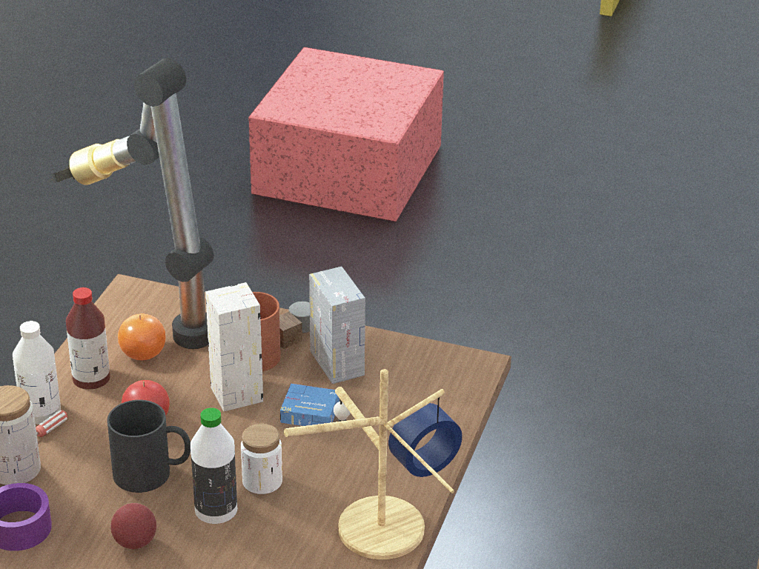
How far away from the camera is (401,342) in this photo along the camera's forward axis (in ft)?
9.750

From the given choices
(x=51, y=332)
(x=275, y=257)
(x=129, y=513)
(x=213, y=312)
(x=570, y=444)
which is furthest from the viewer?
(x=275, y=257)

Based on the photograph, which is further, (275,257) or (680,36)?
(680,36)

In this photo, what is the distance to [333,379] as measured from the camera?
2871 mm

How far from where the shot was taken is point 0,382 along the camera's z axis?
3904 millimetres

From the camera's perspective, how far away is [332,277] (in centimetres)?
284.7

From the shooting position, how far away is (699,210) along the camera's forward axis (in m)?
4.530

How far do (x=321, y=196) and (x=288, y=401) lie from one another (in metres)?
1.749

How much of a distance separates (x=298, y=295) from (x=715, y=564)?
1.264m

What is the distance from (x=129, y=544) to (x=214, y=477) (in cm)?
15.8

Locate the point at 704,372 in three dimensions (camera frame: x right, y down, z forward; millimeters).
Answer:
(751, 203, 3968)

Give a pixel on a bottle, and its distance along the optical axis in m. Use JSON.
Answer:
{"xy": [87, 342], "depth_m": 2.800}

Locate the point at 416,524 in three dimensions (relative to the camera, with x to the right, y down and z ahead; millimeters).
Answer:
(55, 362, 2582)

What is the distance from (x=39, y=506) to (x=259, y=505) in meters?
0.332

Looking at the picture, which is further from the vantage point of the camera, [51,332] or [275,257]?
[275,257]

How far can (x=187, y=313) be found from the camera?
292.0 centimetres

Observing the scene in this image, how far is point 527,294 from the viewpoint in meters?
4.210

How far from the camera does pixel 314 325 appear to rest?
2.891 meters

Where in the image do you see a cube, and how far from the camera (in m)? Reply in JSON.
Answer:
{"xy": [290, 330], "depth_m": 2.940}
